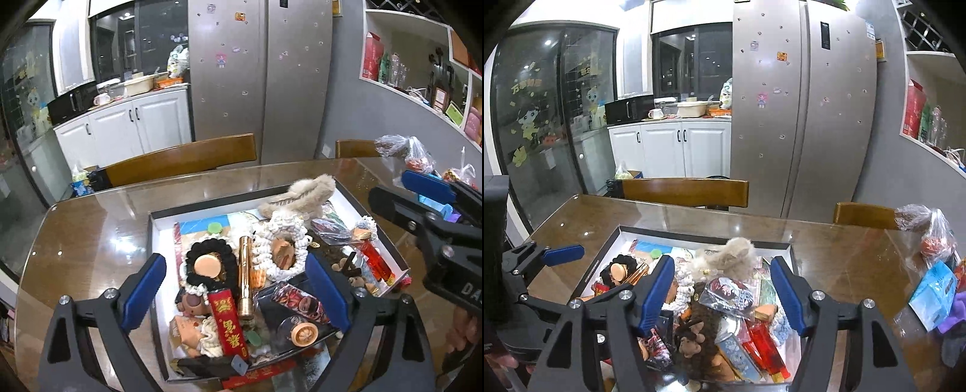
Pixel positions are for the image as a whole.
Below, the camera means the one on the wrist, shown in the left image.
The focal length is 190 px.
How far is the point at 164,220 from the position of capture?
25.0 cm

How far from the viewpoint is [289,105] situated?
104.9cm

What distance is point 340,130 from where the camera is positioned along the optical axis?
106.4cm

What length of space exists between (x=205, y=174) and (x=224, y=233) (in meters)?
0.166

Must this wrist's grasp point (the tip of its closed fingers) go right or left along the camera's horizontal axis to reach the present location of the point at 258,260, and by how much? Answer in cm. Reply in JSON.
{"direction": "right", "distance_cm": 2.1}

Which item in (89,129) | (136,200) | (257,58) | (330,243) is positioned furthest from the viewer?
(89,129)

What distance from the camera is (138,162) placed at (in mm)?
417

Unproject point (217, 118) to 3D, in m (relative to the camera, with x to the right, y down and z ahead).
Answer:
(-0.114, -0.505, 1.033)

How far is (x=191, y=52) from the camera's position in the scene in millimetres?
723

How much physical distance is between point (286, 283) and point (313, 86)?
1.261 metres

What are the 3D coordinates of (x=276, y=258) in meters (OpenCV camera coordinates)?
(0.039, 0.055, 0.171)

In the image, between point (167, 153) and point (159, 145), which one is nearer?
point (167, 153)

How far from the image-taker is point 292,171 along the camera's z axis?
383mm

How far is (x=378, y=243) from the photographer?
0.212m

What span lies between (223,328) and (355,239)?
181 mm

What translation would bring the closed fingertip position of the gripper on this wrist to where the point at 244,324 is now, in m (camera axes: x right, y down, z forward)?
(0.008, 0.075, 0.010)

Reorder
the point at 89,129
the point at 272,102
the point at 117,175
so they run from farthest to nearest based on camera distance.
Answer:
1. the point at 89,129
2. the point at 272,102
3. the point at 117,175

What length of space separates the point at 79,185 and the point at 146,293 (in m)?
1.816

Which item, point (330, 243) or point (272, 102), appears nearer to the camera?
point (330, 243)

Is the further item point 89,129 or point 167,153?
point 89,129

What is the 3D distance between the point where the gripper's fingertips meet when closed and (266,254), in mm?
51

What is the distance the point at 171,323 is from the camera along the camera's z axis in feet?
0.490

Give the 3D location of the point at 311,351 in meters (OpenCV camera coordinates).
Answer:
(0.080, 0.159, 0.136)

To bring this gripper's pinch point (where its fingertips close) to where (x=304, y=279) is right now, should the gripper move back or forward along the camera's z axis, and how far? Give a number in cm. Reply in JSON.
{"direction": "forward", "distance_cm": 1.9}

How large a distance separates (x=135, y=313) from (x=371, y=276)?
23.2 cm

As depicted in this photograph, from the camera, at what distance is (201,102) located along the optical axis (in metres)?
0.946

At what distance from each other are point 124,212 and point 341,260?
1.120ft
